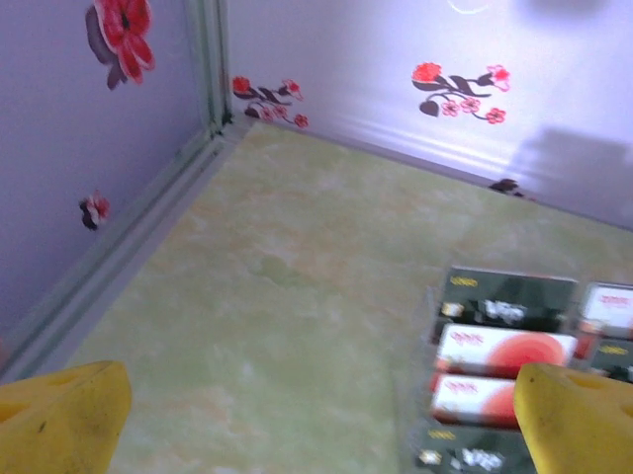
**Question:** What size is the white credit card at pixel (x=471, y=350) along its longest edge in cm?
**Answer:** 8.8 cm

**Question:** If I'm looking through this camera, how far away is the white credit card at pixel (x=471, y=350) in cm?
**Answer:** 25.1 cm

